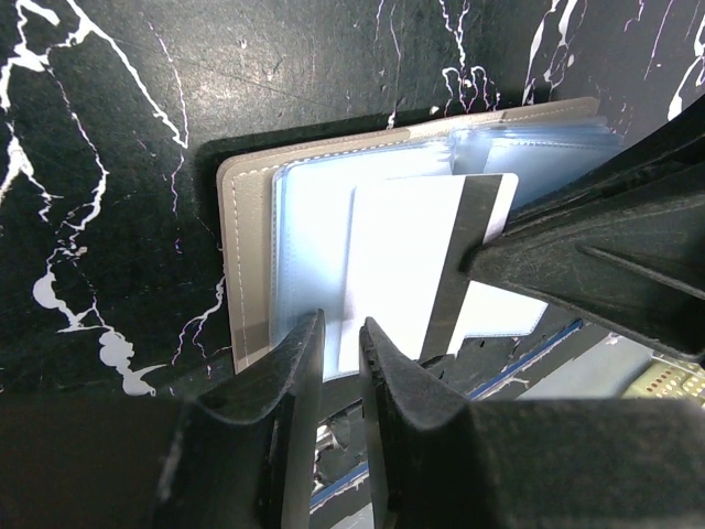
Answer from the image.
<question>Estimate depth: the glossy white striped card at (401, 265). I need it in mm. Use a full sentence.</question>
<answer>The camera sees the glossy white striped card at (401, 265) at a depth of 147 millimeters.</answer>
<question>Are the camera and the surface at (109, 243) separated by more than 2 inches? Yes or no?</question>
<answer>yes</answer>
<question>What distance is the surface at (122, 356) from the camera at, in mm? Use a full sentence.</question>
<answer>The camera sees the surface at (122, 356) at a depth of 122 millimeters.</answer>
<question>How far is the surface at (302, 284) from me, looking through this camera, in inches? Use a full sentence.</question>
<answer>Looking through the camera, the surface at (302, 284) is about 5.3 inches away.</answer>
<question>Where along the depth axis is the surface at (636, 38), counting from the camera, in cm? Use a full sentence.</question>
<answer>In camera coordinates, the surface at (636, 38) has a depth of 18.5 centimeters.</answer>
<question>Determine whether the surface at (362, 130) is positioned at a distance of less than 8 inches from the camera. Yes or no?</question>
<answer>yes</answer>
